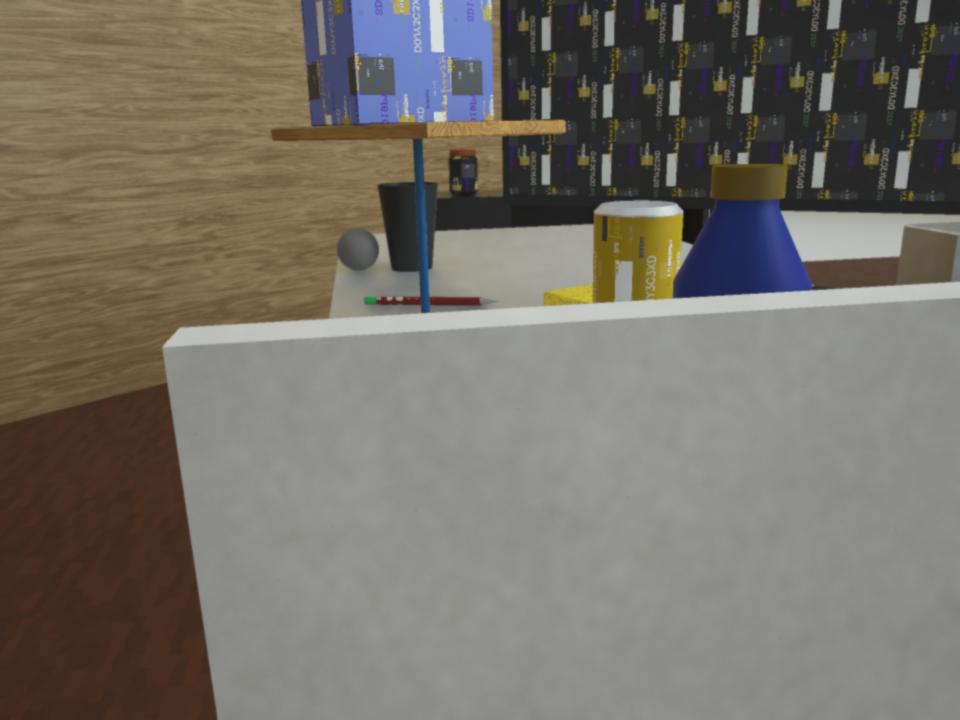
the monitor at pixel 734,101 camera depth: 28.9 inches.
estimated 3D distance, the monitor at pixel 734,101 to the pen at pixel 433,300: 14.0 inches.
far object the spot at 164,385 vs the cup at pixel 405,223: The spot at 164,385.
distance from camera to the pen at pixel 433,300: 32.4 inches.
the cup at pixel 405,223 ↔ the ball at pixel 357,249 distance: 2.9 inches.
